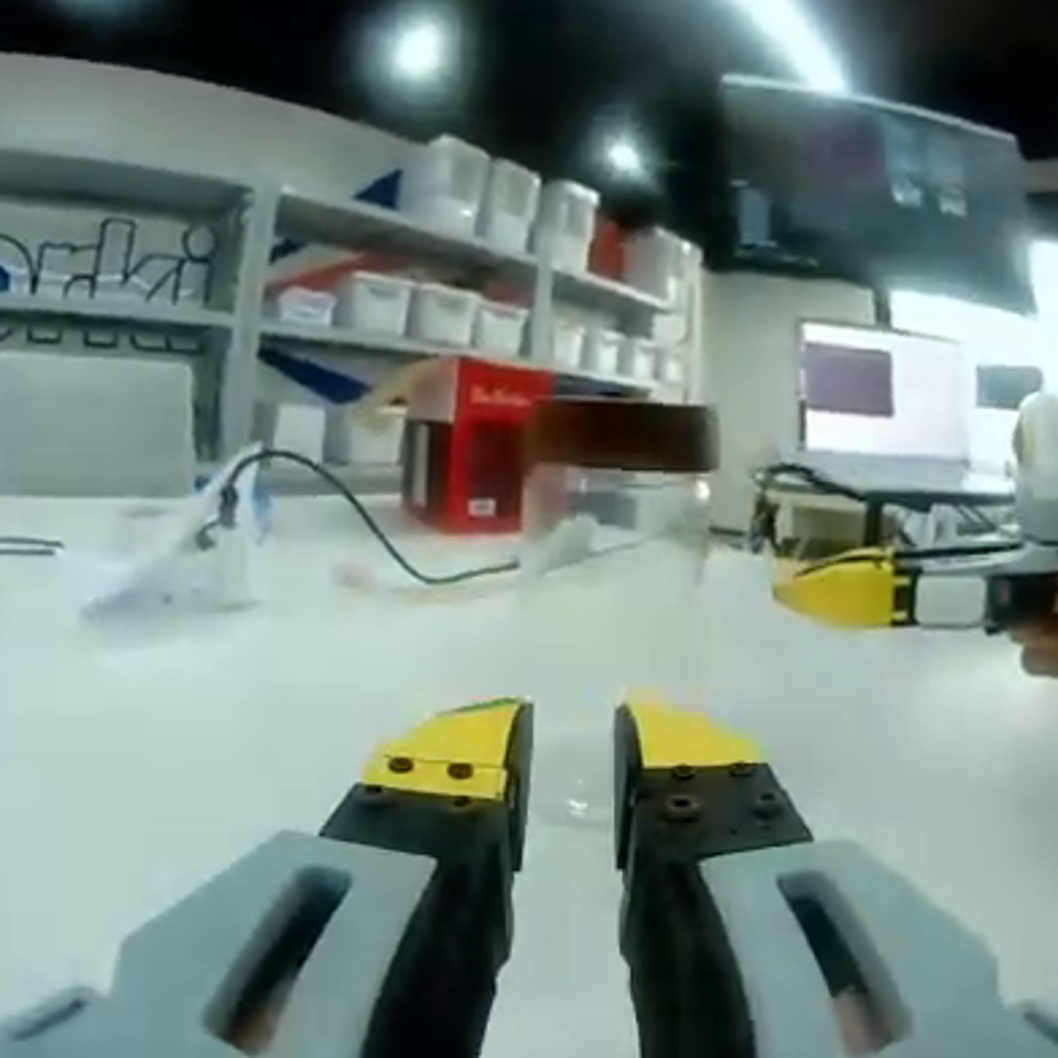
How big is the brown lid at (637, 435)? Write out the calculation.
True size: about 7.1 cm
Edges: (526, 428), (715, 440)
Apparent size = sqrt((715 - 526)^2 + (440 - 428)^2) = 189 px
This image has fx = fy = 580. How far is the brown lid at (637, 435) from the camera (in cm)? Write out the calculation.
Distance = focal length * true size / apparent size = 580 * 7.1 / 189 = 21.8 cm
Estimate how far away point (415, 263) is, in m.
2.48
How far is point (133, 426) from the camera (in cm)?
90.6
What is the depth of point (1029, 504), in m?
0.19
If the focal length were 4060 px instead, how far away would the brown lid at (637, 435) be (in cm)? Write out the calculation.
Distance = focal length * true size / apparent size = 4060 * 7.1 / 189 = 152.5 cm
